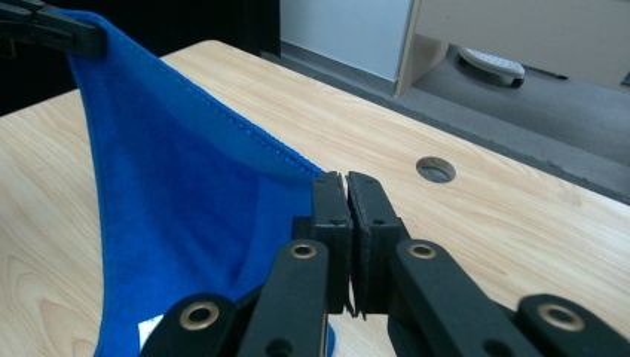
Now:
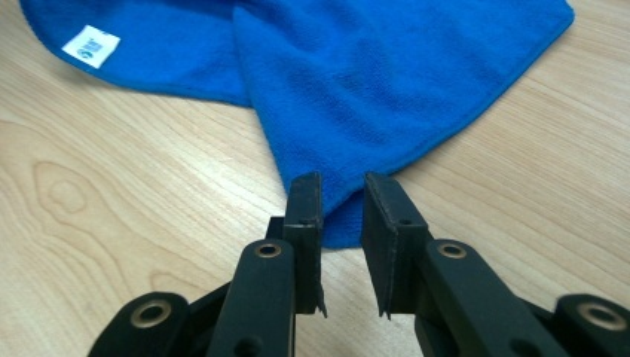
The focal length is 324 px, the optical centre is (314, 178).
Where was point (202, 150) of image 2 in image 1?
hidden
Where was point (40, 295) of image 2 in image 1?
out of view
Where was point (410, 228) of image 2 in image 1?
on the gripper
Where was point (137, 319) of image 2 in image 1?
on the gripper
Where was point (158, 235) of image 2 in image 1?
out of view
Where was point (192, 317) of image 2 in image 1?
on the gripper
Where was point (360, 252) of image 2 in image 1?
out of view
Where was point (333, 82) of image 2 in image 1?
hidden
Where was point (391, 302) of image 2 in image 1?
on the gripper
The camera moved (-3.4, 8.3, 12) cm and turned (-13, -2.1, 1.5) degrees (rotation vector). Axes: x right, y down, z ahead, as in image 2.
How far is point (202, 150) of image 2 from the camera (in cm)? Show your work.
Match in image 1: hidden, so can't triangulate
Depth ≈ 17.2 cm
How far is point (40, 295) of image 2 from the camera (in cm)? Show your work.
Match in image 1: out of view, so can't triangulate
Depth ≈ 13.4 cm
